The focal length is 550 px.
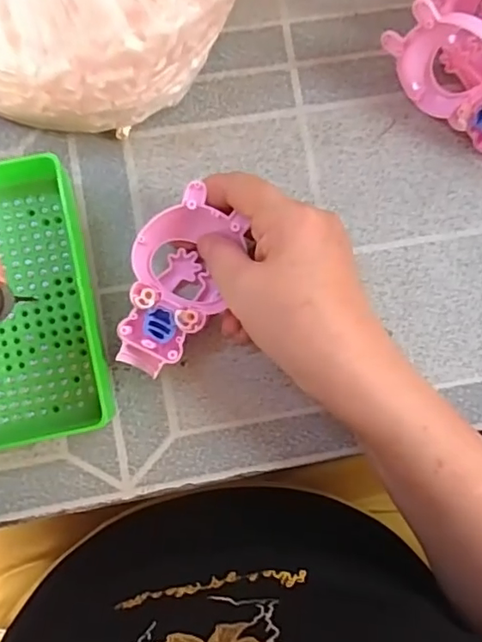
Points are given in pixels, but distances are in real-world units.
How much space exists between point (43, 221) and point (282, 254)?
146 mm

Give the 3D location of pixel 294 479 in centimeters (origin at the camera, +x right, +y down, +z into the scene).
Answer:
(4.4, 13.0, 44.6)

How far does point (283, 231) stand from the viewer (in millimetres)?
262

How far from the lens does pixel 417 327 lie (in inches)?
12.92

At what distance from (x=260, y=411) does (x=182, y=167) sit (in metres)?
0.153

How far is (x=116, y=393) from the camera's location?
322 mm

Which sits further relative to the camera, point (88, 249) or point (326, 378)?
point (88, 249)

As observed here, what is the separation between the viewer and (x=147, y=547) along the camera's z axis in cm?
36.4

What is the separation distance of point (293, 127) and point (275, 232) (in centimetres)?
10.6

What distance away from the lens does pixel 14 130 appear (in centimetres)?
33.3

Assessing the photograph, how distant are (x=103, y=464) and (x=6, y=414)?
0.197 ft

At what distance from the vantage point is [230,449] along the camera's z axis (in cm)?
32.1

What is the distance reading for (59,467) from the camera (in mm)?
319

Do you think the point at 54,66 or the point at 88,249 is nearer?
the point at 54,66

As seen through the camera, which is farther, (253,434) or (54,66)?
(253,434)

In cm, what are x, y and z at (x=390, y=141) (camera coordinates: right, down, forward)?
(9.2, -11.0, 33.6)

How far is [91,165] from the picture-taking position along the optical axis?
33.2cm

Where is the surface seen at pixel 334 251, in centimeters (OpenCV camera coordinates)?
(4.6, -3.4, 26.6)

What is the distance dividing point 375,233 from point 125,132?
0.160 meters

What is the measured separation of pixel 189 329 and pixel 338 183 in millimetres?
130

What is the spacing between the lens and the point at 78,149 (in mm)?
332
